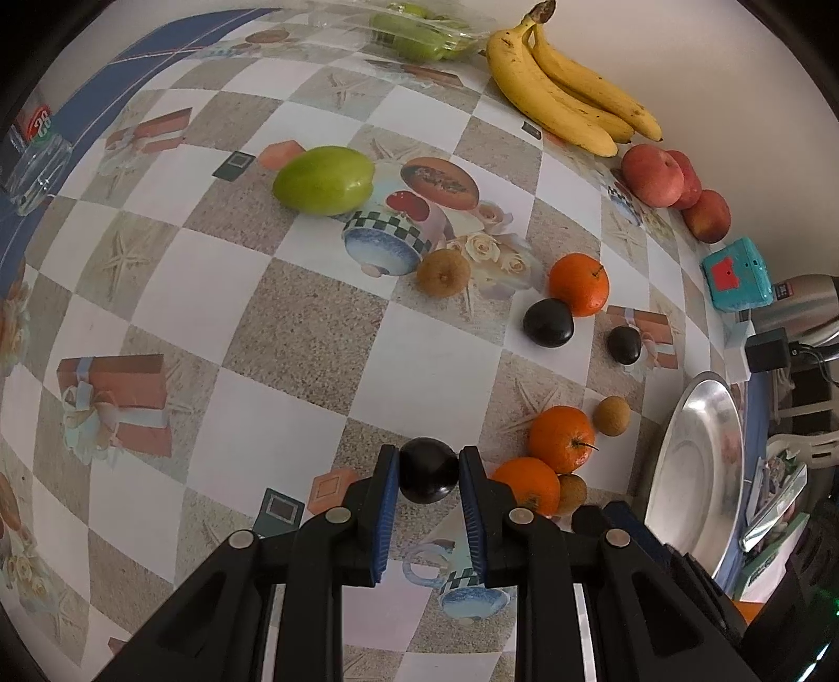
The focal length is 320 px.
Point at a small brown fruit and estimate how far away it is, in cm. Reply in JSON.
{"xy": [444, 270], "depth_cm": 15.1}
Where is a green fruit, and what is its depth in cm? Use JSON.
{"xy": [327, 181], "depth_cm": 13.0}
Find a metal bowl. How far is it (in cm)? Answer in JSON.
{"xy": [691, 484], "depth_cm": 22.2}
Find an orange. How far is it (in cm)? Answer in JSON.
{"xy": [578, 280], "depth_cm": 16.7}
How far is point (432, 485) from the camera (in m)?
0.121
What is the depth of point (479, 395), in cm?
16.8
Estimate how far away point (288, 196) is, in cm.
13.5
